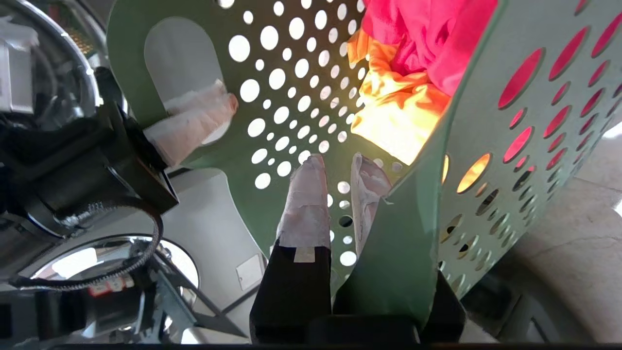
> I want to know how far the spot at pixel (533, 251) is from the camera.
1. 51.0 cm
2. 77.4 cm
1
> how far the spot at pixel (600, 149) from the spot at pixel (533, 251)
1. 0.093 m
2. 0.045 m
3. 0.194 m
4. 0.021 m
3
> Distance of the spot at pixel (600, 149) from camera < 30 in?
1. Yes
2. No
1
